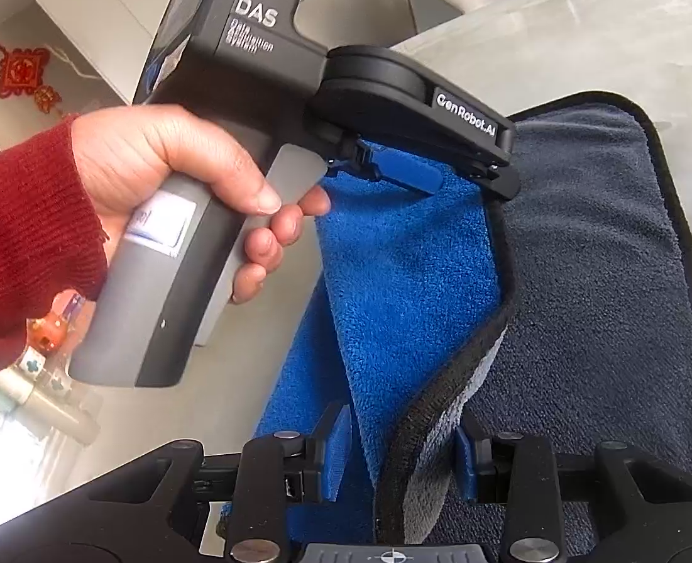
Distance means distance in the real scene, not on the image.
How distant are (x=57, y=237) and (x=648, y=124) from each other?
286mm

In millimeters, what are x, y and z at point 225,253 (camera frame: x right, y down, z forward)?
(-45, -11, 172)

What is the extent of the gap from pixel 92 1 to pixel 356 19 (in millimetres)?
1158

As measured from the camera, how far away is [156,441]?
326 mm

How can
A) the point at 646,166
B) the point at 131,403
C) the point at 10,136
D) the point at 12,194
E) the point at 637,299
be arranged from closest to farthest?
the point at 12,194 < the point at 637,299 < the point at 646,166 < the point at 131,403 < the point at 10,136

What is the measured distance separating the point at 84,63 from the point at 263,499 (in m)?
2.241

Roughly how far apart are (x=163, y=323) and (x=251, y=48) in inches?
3.82

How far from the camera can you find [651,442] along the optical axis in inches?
4.80

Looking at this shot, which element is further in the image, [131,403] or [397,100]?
[131,403]

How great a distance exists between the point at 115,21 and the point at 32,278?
1867mm

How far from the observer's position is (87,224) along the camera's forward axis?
14.0cm

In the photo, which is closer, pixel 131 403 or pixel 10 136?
pixel 131 403

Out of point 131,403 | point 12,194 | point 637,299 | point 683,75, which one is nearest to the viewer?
point 12,194

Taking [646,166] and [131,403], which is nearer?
[646,166]

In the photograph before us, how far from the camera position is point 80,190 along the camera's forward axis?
0.440 feet

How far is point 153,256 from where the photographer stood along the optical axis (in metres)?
0.155

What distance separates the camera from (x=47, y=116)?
2.604 m

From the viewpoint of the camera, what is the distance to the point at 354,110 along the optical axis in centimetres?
15.5

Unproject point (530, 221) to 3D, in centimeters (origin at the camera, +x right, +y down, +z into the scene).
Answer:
(9.3, -3.2, 22.5)

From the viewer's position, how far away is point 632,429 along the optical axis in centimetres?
12.9

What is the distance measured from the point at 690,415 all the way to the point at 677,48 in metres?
0.286

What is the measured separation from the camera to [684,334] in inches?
5.38

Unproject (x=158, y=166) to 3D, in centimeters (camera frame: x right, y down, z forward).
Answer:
(-6.5, -3.9, 14.8)
